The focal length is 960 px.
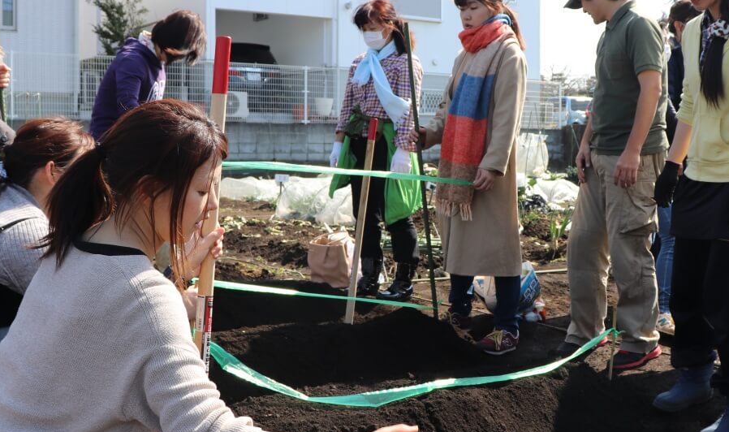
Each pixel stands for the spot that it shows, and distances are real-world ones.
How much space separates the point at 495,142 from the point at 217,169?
114 inches

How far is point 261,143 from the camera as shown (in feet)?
54.5

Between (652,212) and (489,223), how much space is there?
0.82 metres

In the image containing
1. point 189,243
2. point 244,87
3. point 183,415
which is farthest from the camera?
point 244,87

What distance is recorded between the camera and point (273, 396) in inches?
157

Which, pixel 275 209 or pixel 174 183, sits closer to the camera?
pixel 174 183

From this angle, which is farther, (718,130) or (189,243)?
(718,130)

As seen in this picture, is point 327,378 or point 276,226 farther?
point 276,226

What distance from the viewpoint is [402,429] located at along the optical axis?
1.76 metres

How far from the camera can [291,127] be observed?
1700cm

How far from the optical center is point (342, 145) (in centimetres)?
609

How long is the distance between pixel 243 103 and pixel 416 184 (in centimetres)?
1155

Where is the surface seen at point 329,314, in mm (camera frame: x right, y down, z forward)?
(-210, 591, 5782)

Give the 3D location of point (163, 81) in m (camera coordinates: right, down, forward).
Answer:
(-1.12, -0.75, 5.46)

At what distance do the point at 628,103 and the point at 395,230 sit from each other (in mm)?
1808

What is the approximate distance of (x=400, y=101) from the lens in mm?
5642

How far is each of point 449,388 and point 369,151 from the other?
1752 millimetres

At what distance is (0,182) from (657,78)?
9.18 ft

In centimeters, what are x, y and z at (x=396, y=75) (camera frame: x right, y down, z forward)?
(19, -83, 576)

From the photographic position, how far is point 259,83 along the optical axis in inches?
678

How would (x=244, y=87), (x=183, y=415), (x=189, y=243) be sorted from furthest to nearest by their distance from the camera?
(x=244, y=87)
(x=189, y=243)
(x=183, y=415)

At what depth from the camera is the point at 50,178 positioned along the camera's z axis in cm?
301

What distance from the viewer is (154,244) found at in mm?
1984
